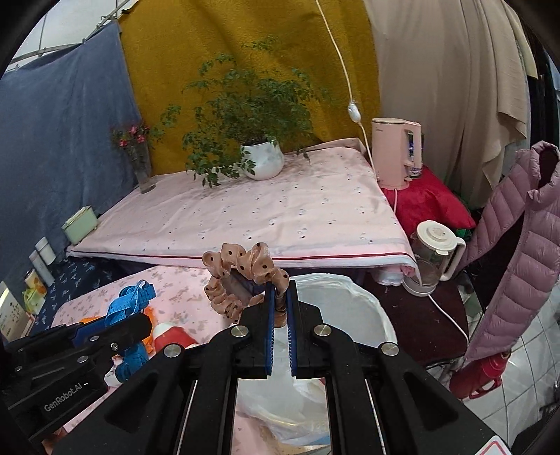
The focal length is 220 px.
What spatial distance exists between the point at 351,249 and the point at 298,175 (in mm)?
434

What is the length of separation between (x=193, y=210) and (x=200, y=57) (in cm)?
71.4

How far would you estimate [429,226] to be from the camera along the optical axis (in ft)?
1.751

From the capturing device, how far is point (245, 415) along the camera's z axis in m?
0.211

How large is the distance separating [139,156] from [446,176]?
1.628 m

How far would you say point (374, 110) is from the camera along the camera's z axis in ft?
2.245

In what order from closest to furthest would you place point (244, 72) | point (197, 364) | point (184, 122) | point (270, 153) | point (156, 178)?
point (197, 364) < point (244, 72) < point (270, 153) < point (184, 122) < point (156, 178)

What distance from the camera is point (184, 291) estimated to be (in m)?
0.425

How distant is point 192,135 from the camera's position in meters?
0.604

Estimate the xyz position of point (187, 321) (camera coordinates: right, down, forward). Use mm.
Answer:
(-175, 160, 357)

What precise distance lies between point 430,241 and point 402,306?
0.223m

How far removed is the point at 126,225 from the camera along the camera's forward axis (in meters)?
0.717

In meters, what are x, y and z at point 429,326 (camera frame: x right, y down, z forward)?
(0.443, 0.270, 0.494)

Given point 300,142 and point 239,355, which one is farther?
point 300,142

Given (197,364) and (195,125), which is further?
(195,125)

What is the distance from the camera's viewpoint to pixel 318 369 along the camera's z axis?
0.217ft

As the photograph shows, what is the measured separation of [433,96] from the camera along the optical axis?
1.867 ft

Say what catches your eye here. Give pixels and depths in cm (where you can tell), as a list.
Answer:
- tan dotted scrunchie (242, 277)
- white-lined trash bin (350, 305): 34.8 cm
